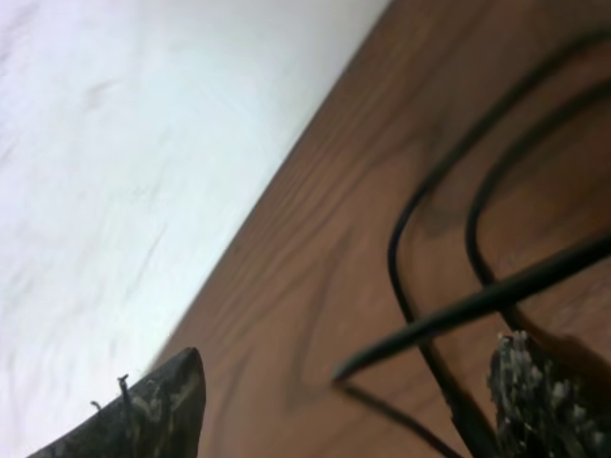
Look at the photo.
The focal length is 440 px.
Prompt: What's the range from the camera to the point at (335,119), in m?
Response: 0.240 metres.

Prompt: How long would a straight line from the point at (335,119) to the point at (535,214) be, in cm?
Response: 11.7 centimetres.

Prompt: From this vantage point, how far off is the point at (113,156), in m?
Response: 0.205 metres.

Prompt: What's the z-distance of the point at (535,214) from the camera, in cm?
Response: 16.7 centimetres.

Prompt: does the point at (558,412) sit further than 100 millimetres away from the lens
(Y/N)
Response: N.

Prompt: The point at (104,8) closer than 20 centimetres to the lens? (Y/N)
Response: Y.

